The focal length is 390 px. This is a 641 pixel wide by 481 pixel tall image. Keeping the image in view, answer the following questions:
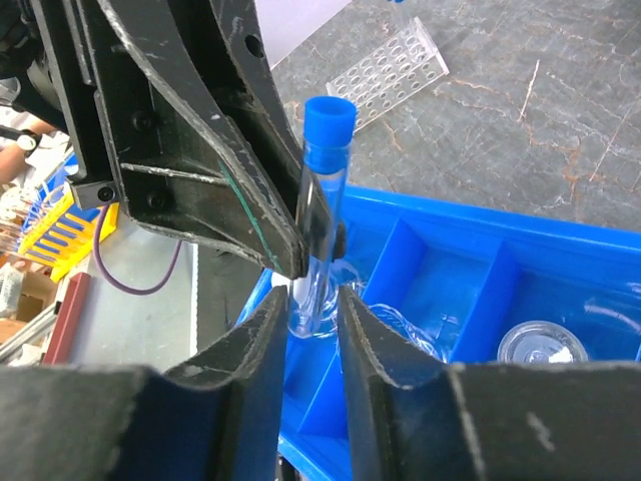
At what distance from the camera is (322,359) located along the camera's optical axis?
0.364 meters

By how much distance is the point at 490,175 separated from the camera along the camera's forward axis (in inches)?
13.65

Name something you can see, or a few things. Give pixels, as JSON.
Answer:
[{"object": "clear tube rack", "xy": [394, 62]}]

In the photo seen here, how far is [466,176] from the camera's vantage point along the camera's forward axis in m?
0.361

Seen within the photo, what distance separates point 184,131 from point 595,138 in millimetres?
318

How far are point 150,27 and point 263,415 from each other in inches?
4.47

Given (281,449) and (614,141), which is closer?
(281,449)

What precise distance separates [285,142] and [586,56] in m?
0.346

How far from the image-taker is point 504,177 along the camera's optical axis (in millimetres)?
338

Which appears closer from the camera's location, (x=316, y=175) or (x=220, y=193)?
(x=316, y=175)

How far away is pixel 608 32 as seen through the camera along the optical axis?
1.102 feet

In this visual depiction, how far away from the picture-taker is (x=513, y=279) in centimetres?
27.6

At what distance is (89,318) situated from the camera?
70.7 centimetres

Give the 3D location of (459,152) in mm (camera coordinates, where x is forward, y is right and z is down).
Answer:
(377, 136, -86)

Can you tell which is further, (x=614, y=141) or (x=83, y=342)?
(x=83, y=342)

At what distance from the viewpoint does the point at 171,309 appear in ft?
1.829

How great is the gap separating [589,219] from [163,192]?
0.290m

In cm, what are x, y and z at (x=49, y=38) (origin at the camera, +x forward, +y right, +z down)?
(13.1, -9.1, -6.8)
